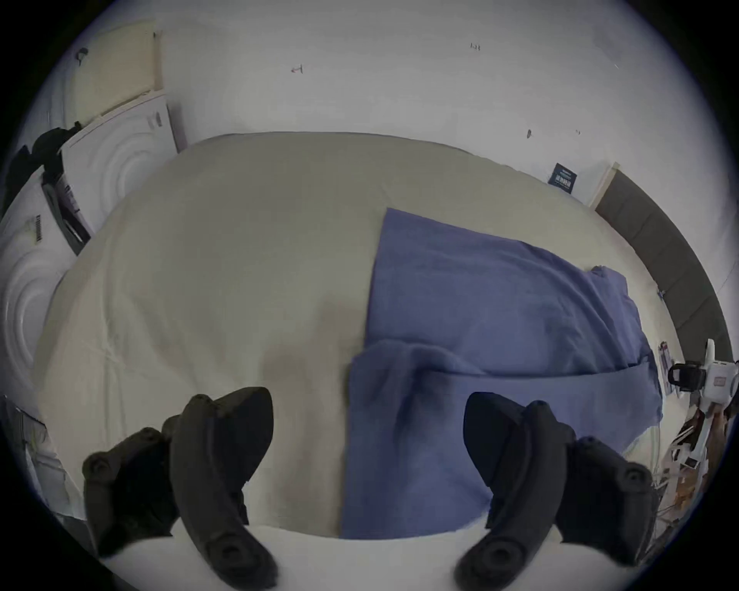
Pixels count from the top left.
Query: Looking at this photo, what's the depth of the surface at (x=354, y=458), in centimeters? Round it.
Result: I'd estimate 13 cm.
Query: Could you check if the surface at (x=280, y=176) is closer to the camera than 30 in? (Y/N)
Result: Y
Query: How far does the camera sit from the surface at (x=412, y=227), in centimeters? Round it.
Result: 27 cm, roughly.
